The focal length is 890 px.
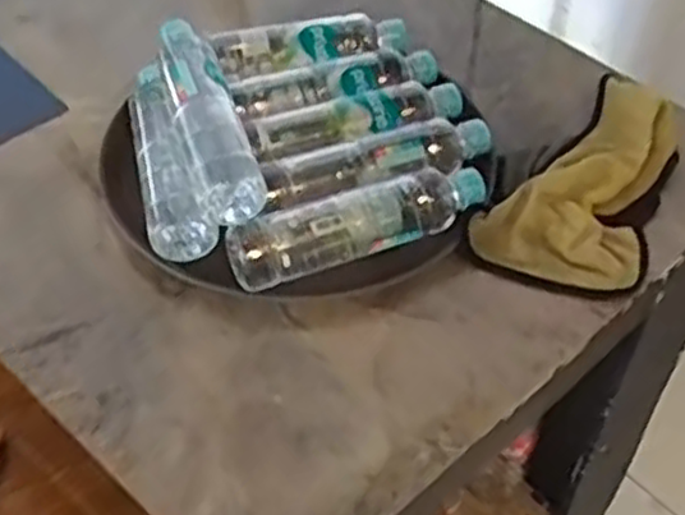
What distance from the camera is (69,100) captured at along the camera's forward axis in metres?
0.876

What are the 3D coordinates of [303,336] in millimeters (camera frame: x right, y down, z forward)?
(-30, 61, 686)

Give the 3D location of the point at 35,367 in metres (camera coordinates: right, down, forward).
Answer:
(-0.224, 0.080, 0.652)

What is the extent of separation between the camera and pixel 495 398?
0.653 meters

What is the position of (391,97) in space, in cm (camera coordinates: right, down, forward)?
(4.6, -15.0, 82.8)

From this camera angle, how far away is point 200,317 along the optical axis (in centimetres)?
69.4

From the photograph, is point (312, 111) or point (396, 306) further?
point (312, 111)

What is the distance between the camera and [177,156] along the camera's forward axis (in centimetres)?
72.7

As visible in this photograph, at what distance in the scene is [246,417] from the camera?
2.069ft

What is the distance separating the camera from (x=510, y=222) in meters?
0.732

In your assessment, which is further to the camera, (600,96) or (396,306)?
(600,96)

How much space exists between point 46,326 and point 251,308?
15.4cm

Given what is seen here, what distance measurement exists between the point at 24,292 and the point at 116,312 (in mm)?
82

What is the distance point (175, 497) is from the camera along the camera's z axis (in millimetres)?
594

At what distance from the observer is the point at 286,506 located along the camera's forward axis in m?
0.599

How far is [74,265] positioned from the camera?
28.68 inches

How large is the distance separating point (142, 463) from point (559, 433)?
57.4 cm

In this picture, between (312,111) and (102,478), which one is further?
(312,111)

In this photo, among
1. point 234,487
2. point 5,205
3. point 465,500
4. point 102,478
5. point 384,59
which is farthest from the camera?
point 465,500

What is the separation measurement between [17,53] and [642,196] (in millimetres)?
638

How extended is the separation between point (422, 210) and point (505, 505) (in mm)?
489

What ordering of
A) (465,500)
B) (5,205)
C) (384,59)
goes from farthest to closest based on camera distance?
(465,500) > (384,59) > (5,205)

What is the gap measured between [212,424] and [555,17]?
67.36 inches
